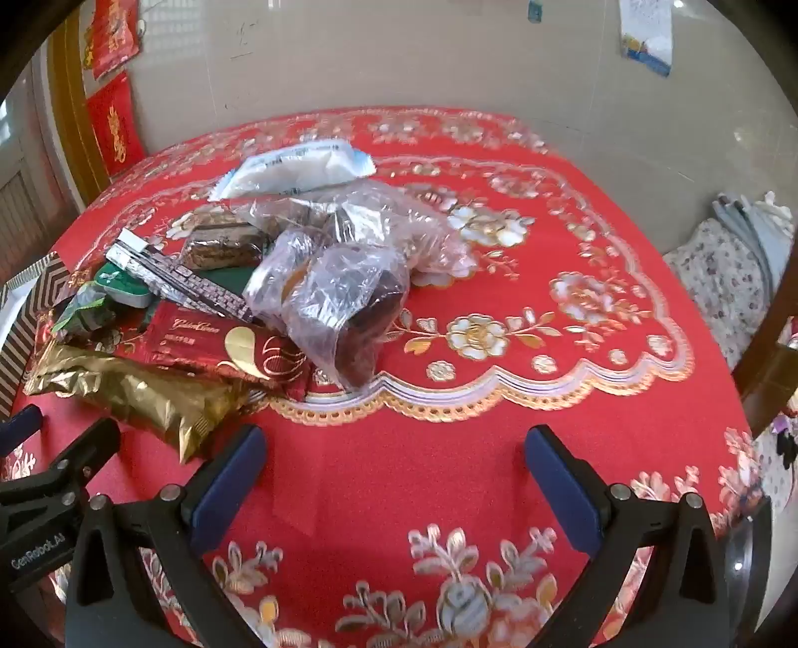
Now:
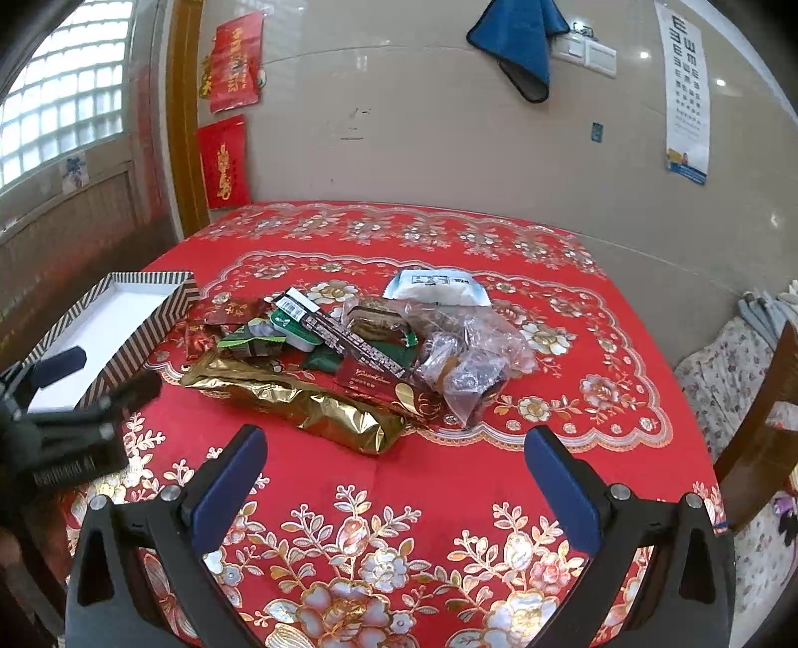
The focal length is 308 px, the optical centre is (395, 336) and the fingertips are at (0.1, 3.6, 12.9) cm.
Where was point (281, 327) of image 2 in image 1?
[104, 285]
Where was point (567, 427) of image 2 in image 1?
[539, 363]
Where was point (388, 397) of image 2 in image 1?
[213, 355]
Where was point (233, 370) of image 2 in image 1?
[57, 360]
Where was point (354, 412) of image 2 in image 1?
[156, 396]
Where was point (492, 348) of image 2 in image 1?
[381, 239]
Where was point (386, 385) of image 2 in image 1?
[212, 336]
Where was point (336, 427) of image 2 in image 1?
[147, 420]
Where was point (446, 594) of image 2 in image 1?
out of view
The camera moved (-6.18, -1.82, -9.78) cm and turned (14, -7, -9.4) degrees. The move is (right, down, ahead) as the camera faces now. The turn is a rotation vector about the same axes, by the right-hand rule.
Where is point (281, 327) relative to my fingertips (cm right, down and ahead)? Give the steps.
In image 1: (104, 285)
Lens distortion: too large to triangulate
Estimated depth ≈ 25.0 cm
Right of the camera ≈ -9.8 cm
Down from the camera ≈ -0.7 cm
Offset = (right, down, depth) − fingertips = (-9.8, -0.7, 25.0) − (0.1, 3.6, 12.9) = (-9.9, -4.3, 12.1) cm
Would closing now pinch that exact spot? no
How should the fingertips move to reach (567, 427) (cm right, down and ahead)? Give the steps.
In image 1: (539, 363)
Lens distortion: too large to triangulate
Estimated depth ≈ 21.7 cm
Right of the camera ≈ 14.1 cm
Down from the camera ≈ 7.5 cm
Offset = (right, down, depth) − fingertips = (14.1, 7.5, 21.7) − (0.1, 3.6, 12.9) = (14.0, 3.9, 8.8) cm
Would closing now pinch that exact spot? no
